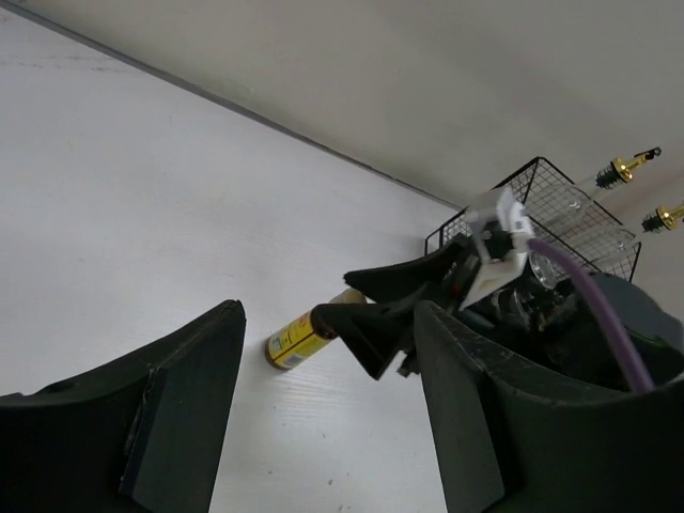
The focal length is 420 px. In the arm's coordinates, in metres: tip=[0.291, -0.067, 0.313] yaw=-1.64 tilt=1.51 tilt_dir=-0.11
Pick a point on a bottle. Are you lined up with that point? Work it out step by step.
Bottle: at (307, 333)
Going straight down, the gripper lands at: (148, 449)
Gap right in the picture ≈ 0.104 m
Gap up in the picture ≈ 0.100 m
Picture right, in the arm's axes = (cos(yaw), sin(yaw)) = (cos(-1.64), sin(-1.64)) = (-0.069, -0.998)
Picture up, in the arm's axes = (-sin(yaw), cos(yaw)) = (0.998, -0.069)
Move = gap right × picture right + gap up × picture up = 0.104 × (-0.069, -0.998) + 0.100 × (0.998, -0.069) = (0.093, -0.111) m
New position = tip + move = (0.291, -0.067) + (0.093, -0.111) = (0.384, -0.178) m
Length of the move = √(0.093² + (-0.111)²) = 0.145 m
Lined up (within 0.02 m)? 0.145 ≥ 0.02, so no
